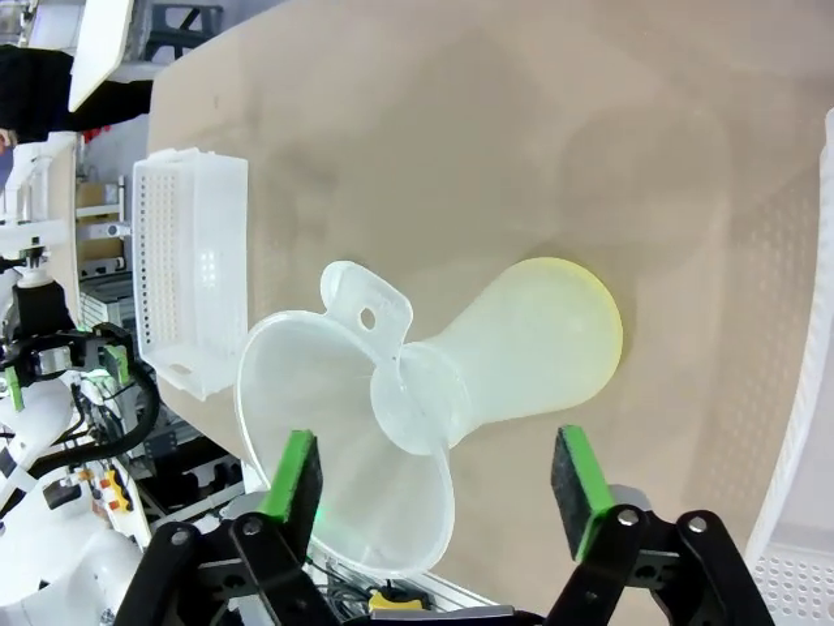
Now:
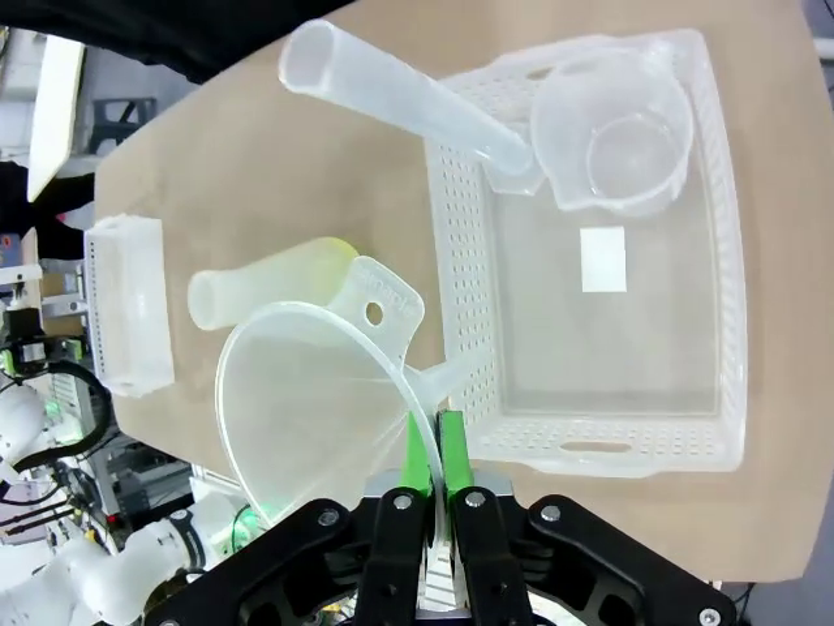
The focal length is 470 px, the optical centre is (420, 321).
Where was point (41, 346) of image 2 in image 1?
[65, 351]
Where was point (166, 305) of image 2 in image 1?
[244, 277]
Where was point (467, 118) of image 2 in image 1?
out of view
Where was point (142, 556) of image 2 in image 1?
hidden
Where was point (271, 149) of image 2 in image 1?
[457, 92]
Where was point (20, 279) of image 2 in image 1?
[36, 244]
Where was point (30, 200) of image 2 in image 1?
[71, 109]
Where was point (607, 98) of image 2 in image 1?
out of view
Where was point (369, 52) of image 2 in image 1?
out of view
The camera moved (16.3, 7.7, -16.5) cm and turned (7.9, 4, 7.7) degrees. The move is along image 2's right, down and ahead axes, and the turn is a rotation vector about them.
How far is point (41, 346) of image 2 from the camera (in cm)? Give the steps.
Same point in image 1: (65, 351)
Lens distortion: too large to triangulate
Depth by eye ~ 45.9 cm
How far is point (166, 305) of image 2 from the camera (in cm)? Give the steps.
Same point in image 1: (244, 277)
Lens distortion: too large to triangulate
Depth by eye ~ 68.7 cm
